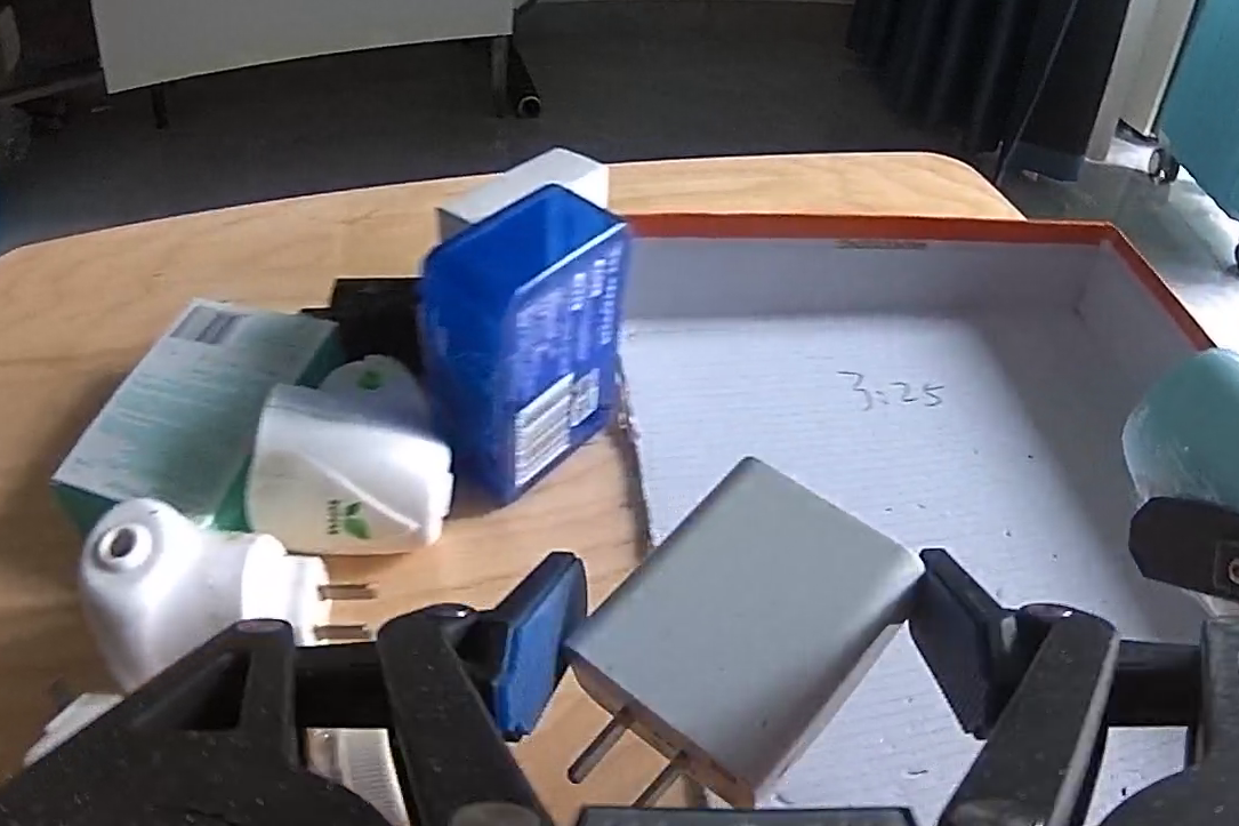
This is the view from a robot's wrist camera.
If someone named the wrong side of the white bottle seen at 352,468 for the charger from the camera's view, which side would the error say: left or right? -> left
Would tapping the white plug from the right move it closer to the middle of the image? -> no
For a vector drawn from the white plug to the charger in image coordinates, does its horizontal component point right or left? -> right
